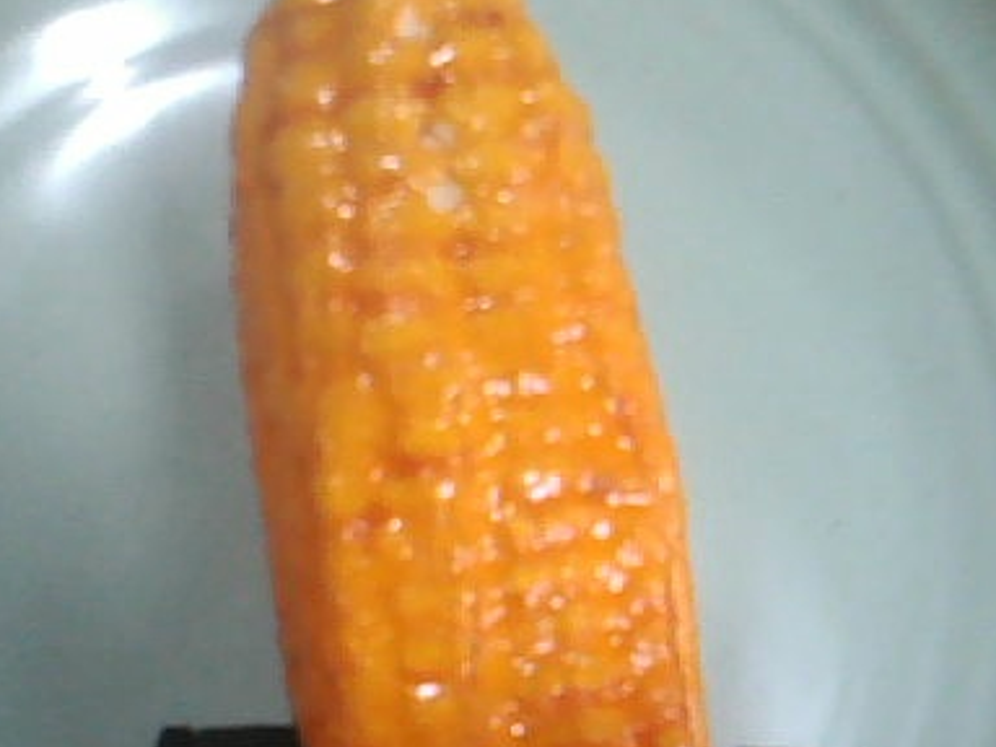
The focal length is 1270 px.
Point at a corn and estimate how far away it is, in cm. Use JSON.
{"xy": [470, 499], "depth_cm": 9.5}
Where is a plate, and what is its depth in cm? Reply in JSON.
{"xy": [986, 499], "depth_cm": 15.3}
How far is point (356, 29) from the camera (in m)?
0.099
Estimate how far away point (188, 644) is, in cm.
14.2
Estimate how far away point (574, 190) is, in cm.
10.2
